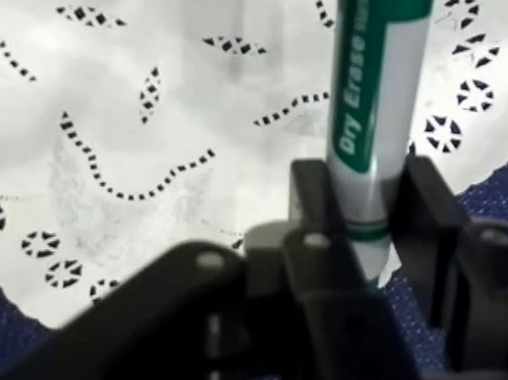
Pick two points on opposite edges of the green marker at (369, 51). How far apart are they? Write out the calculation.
Physical size ≈ 1.6 cm
Edges: (335, 46), (422, 60)
Apparent size = √((422 − 335)² + (60 − 46)²) = 88 px
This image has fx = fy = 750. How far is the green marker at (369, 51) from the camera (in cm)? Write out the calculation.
Depth = focal length × physical size / apparent size = 750 × 1.6 / 88 = 13.6 cm
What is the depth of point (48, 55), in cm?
23.4
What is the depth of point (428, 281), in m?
0.139
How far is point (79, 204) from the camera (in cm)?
25.8
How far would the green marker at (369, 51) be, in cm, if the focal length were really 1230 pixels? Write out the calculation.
Depth = focal length × physical size / apparent size = 1230 × 1.6 / 88 = 22.4 cm
